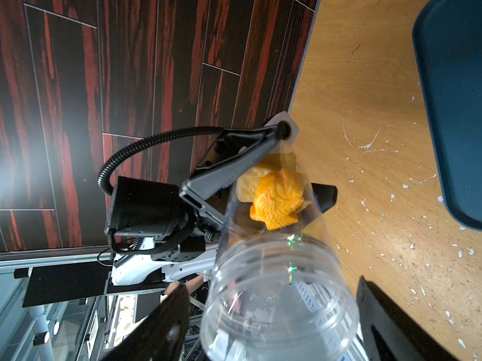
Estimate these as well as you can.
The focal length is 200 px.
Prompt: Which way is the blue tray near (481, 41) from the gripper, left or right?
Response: I'm going with right.

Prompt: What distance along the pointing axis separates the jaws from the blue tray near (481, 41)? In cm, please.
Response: That'd be 23 cm.

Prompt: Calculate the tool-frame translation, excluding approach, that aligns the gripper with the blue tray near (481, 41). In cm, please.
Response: It's 26 cm right and 12 cm up.

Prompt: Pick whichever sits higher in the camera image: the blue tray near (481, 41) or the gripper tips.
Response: The blue tray near (481, 41) is higher in the camera image.

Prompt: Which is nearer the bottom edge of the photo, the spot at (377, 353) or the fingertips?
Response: The spot at (377, 353) is nearer the bottom of the photo than the fingertips.

